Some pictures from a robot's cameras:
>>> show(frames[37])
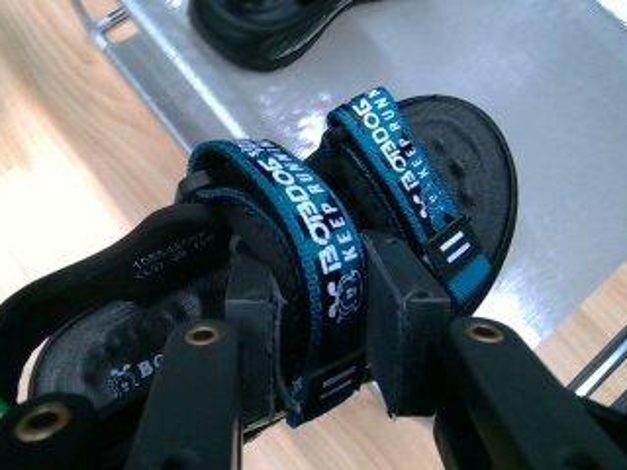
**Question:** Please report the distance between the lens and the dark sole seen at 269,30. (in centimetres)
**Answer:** approx. 21.8 cm

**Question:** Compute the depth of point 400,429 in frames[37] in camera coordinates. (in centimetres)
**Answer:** approx. 38.8 cm

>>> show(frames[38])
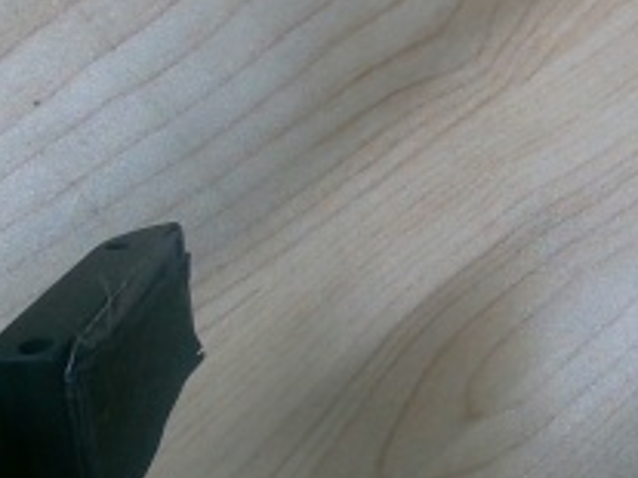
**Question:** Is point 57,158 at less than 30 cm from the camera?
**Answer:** yes

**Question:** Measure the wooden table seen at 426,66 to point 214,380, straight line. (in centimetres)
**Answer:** approx. 7.6 cm

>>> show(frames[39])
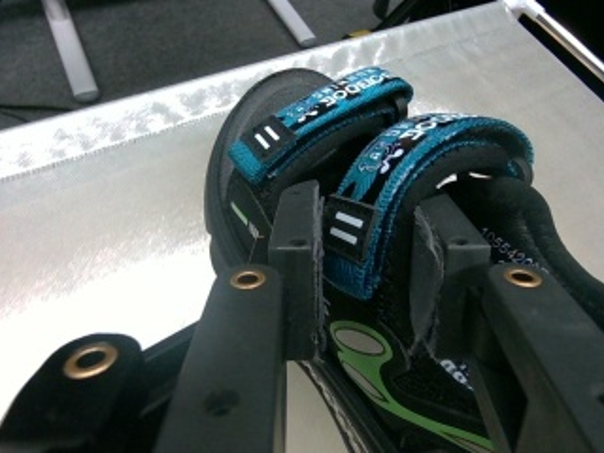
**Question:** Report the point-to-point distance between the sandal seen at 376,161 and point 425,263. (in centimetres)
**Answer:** approx. 2.7 cm

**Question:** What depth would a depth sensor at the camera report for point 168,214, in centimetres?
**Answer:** approx. 20.9 cm

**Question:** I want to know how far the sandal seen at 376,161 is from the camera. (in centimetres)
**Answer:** approx. 9.8 cm

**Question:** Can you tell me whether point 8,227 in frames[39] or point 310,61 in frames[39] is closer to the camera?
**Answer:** point 8,227 in frames[39]

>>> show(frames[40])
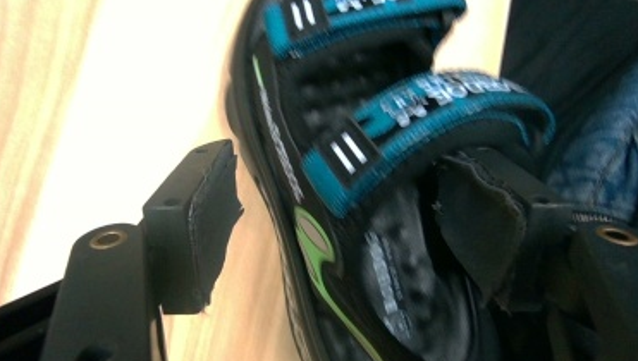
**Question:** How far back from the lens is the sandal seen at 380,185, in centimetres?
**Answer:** approx. 10.5 cm

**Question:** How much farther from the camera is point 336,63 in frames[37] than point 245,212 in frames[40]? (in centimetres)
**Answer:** 8.9 cm

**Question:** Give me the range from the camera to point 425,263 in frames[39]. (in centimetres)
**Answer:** approx. 8.7 cm

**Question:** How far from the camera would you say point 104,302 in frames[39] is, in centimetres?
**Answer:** approx. 18.6 cm

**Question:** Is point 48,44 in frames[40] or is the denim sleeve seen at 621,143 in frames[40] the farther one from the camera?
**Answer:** the denim sleeve seen at 621,143 in frames[40]

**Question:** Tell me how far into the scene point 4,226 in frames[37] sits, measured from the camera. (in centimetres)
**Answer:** approx. 38.3 cm

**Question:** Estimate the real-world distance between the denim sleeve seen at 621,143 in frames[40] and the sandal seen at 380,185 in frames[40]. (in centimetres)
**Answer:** approx. 20.6 cm

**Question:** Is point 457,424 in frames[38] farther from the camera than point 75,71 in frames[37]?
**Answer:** no

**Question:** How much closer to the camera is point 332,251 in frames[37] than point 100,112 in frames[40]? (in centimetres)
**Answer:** 7.7 cm

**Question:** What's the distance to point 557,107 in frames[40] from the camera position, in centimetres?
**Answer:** approx. 25.9 cm

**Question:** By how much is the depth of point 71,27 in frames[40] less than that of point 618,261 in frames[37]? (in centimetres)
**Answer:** 7.9 cm

